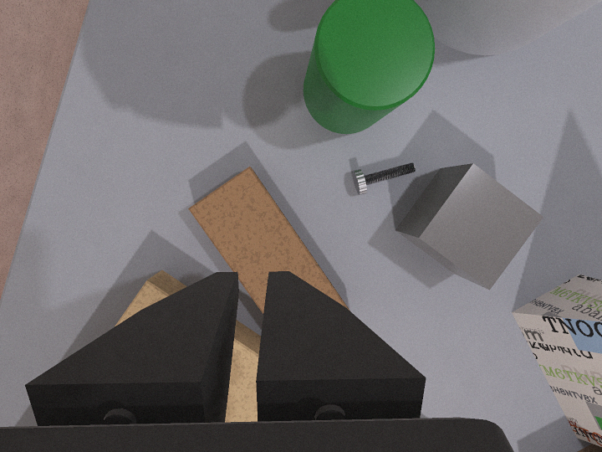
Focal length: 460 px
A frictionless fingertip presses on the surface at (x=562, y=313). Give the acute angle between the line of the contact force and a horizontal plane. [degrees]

0 degrees.

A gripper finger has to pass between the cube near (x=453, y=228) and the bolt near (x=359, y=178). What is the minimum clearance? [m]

0.011 m.

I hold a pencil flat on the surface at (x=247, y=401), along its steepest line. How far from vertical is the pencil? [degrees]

90 degrees.

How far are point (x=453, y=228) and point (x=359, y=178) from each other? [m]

0.048 m.

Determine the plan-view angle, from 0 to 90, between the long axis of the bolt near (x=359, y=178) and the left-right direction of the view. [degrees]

15 degrees.

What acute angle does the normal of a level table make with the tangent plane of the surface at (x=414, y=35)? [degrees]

90 degrees.

